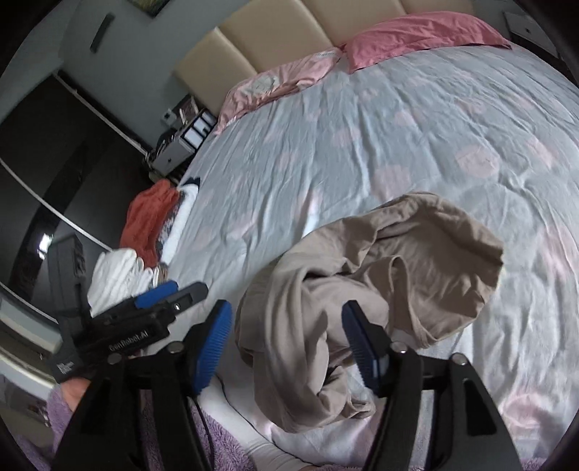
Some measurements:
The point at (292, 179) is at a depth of 442 mm.
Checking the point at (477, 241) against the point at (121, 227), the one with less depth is the point at (477, 241).
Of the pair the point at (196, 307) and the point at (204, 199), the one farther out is the point at (204, 199).
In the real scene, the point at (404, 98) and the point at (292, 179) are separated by 333 mm, point to point.
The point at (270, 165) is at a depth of 531 mm.
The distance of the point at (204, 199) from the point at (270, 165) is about 263 mm.
